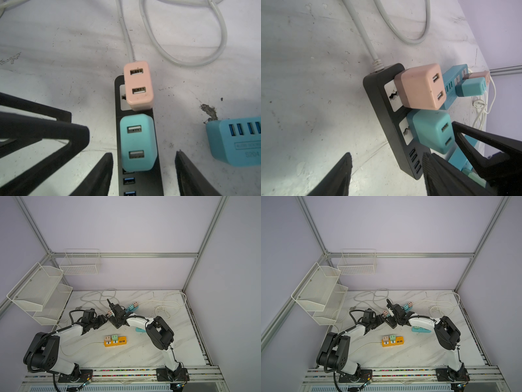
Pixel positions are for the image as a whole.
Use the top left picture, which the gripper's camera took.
How should I move — left/right, up/down — so the gripper aims at the teal plug seen at <138, 142>? (Unit: m)
0.002 metres left; 0.015 metres up.
From the tips of the fingers, how far is it to the blue power strip seen at <221, 135>? (Unit: m)
Around 0.101 metres.
Which way in the onboard image, up or down, gets the tool pointing at the pink plug seen at <138, 84>?
Up.
